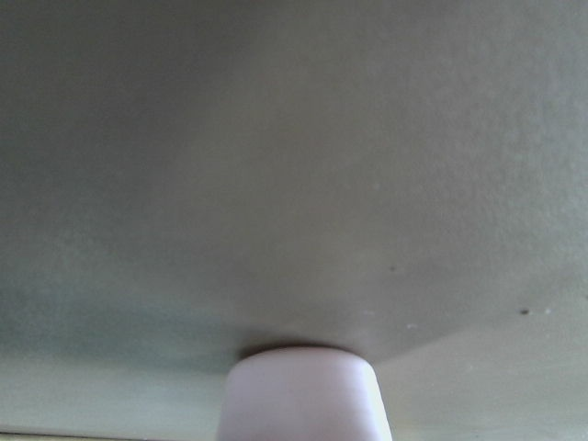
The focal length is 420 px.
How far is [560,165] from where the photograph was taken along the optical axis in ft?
0.242

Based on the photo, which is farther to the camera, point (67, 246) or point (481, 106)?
point (67, 246)

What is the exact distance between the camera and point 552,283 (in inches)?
4.48

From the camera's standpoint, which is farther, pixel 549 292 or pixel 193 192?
pixel 549 292

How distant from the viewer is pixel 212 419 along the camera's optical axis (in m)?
0.273

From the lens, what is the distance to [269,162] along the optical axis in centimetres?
7.1

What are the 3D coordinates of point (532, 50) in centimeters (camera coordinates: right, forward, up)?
(3.1, 5.5, 2.2)

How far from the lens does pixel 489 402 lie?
24.8 cm

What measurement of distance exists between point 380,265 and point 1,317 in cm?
11.1

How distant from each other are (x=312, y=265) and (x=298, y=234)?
15 millimetres

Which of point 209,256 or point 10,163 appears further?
point 209,256

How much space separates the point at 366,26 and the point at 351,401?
11.3 cm

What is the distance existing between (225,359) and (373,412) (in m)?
0.060

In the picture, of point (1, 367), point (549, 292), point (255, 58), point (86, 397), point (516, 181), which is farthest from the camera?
point (86, 397)

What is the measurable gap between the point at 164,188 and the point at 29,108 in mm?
24

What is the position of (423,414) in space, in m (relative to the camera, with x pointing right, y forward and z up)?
(0.083, 0.276, -0.127)

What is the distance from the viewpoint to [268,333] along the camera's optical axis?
0.141 meters

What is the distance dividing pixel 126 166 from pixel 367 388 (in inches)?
4.29

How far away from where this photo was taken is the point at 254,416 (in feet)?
0.417

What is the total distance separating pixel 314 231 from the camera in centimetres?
9.0

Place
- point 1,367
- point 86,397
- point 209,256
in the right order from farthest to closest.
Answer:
point 86,397 → point 1,367 → point 209,256

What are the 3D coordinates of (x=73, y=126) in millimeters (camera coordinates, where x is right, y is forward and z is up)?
(-33, 64, 14)

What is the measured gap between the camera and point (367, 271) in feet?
0.345
